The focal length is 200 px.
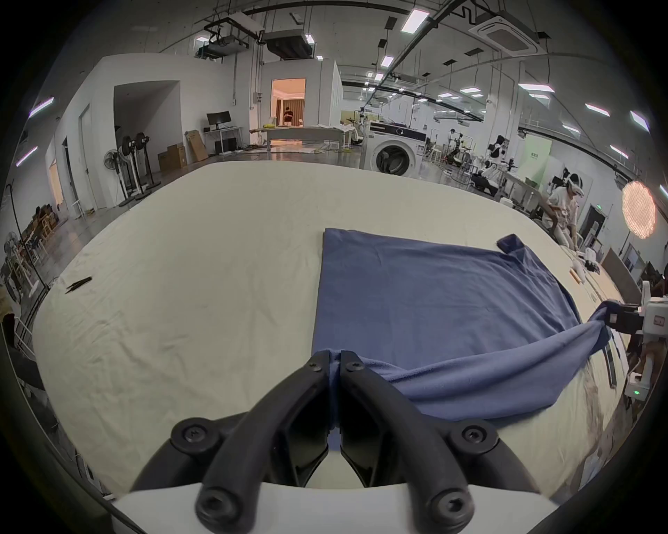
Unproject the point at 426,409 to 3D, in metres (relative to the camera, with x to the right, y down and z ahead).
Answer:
(0.071, 0.109, 0.115)

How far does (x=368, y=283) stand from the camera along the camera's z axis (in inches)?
11.17

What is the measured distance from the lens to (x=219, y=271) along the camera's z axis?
0.904 ft

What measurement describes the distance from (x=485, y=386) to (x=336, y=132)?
1939mm

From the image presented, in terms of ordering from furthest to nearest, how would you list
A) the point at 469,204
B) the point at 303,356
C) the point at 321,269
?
the point at 469,204 > the point at 321,269 > the point at 303,356

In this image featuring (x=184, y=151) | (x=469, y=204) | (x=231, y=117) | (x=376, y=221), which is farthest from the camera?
(x=231, y=117)

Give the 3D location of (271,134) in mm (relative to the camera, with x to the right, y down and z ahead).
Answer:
(-615, -1299, 1570)

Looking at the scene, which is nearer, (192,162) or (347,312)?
(347,312)

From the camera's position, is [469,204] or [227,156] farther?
[227,156]

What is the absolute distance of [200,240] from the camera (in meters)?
0.333

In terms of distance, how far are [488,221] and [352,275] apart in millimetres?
629

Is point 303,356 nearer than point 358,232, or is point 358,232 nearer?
point 303,356

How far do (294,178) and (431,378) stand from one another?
2.291 feet

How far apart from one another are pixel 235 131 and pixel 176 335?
664.3 cm

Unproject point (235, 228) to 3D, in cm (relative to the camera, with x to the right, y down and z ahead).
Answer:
(-20.6, -8.2, 37.2)

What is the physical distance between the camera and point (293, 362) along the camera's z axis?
190 mm

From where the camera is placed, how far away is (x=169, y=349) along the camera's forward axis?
0.169 metres

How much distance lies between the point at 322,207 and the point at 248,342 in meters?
0.361

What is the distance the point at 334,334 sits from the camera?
0.218 meters

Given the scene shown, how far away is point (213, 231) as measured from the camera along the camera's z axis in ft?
1.178

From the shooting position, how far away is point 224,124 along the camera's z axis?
405.0 cm

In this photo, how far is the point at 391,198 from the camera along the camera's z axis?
1.875 feet

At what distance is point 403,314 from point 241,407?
0.725 ft
